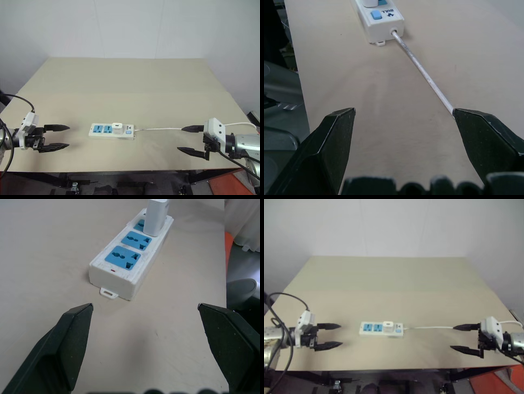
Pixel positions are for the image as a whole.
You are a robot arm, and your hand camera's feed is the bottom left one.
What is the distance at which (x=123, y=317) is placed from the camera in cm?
17.2

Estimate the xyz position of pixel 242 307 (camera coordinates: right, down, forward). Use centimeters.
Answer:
(28.4, 2.8, 39.9)

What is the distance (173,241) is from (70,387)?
0.26m

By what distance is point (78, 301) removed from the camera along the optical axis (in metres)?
0.18

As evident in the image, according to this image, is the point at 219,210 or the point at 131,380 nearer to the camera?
the point at 131,380

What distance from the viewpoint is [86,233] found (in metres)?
0.25

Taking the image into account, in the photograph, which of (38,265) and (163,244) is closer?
(38,265)

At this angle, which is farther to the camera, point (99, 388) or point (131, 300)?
point (131, 300)

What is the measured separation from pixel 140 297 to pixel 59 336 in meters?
0.14

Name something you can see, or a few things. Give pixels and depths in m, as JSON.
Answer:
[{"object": "power strip", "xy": [131, 260], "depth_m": 0.179}, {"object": "white charger", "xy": [156, 215], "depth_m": 0.195}]

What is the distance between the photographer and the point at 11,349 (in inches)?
5.38

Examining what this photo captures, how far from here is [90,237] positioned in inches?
9.70

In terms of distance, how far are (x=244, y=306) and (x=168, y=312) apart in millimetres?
319

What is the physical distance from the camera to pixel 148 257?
0.19 meters

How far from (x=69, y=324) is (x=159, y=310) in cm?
13.0

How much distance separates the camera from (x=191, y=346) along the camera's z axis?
163 mm

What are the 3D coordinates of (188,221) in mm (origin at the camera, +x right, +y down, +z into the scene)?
(118, -152, 320)

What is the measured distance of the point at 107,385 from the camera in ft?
0.43
